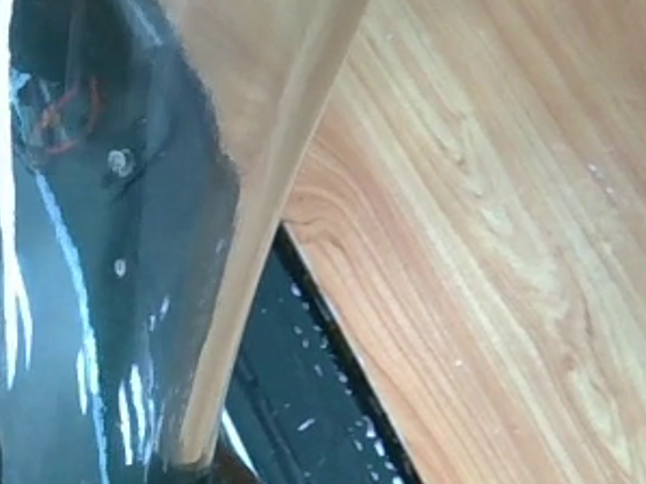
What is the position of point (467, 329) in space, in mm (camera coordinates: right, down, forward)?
(54, 35, 384)

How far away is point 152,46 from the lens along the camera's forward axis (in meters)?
0.087

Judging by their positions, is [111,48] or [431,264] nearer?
[111,48]

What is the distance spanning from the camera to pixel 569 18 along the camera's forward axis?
0.373 m

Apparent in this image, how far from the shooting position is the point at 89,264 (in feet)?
0.305

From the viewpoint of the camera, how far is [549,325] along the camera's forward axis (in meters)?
0.369

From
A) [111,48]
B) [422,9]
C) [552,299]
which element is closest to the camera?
[111,48]

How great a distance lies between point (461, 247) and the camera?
38.8cm

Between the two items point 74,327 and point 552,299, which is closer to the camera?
point 74,327

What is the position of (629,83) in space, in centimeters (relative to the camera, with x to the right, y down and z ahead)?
(10.3, -5.4, 36.2)

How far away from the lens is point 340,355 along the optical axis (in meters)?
0.414

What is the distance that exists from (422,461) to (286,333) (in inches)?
3.26

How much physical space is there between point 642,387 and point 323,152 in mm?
160

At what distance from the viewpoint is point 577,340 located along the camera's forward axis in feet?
1.193

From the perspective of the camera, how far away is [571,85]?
37.2cm

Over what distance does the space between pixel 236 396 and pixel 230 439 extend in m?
0.021

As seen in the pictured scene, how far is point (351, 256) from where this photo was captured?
413 millimetres

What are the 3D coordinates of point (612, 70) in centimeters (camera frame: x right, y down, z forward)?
(9.8, -6.0, 36.5)

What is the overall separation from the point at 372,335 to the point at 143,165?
320 millimetres

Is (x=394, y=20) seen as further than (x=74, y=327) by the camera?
Yes

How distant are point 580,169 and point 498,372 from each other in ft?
0.264

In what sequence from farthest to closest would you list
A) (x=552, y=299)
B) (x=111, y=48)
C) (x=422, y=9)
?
(x=422, y=9) > (x=552, y=299) > (x=111, y=48)
